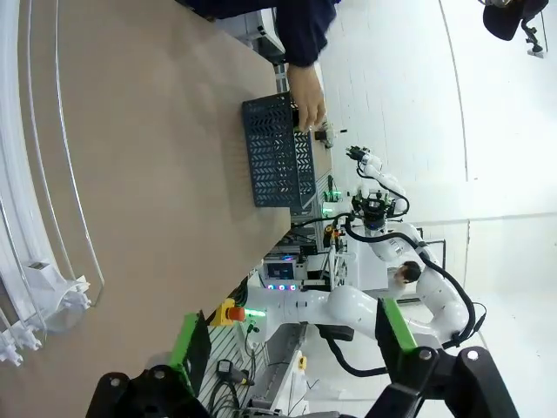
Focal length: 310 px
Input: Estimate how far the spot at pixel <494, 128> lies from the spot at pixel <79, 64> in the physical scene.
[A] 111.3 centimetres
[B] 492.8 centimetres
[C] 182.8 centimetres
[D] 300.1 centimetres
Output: B
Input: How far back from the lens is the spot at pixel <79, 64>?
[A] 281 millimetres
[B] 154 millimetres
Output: A
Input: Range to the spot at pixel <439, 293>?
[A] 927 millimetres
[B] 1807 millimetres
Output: A
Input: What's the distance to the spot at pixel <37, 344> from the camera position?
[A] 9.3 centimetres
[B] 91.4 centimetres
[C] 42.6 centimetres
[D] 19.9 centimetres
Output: D
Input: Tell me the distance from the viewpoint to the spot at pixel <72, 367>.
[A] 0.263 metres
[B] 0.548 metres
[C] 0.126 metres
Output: A
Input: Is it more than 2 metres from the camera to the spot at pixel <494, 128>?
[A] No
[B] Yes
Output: B
